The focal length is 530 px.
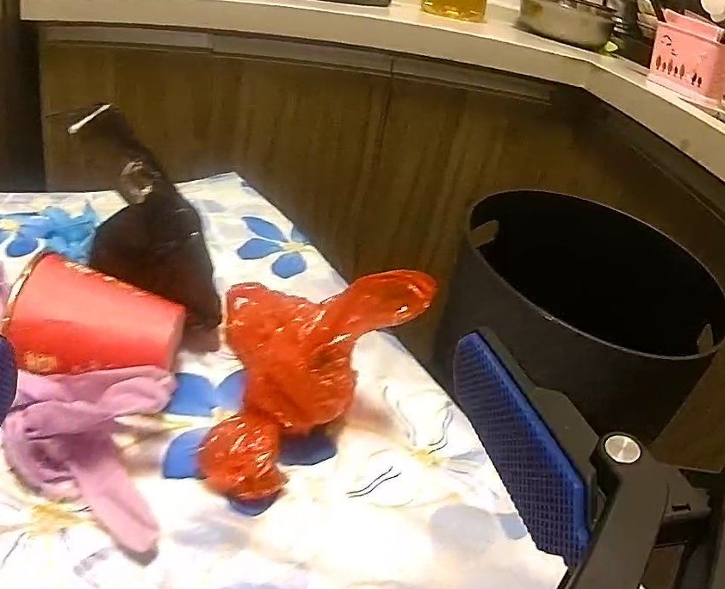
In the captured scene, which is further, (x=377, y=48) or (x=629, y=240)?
(x=377, y=48)

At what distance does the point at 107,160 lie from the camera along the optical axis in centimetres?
24.5

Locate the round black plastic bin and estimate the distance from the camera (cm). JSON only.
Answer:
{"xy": [596, 310], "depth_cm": 48.2}

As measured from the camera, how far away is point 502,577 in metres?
0.23

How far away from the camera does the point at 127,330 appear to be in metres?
0.23

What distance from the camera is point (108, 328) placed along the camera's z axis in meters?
0.23

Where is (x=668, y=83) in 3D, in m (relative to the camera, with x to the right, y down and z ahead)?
(0.568, -0.327, 0.781)

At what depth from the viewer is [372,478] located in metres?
0.27

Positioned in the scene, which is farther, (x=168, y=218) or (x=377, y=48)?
(x=377, y=48)

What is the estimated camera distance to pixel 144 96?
78.8 centimetres

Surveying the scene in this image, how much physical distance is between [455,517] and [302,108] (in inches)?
28.28

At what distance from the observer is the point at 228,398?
0.948 feet

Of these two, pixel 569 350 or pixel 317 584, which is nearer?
pixel 317 584

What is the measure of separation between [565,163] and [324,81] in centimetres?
46.6

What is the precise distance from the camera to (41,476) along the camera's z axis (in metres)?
0.20

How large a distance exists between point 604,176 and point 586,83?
0.520 feet

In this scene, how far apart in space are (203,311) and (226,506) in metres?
0.12

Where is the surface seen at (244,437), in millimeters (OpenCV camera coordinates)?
(-52, 69, 241)
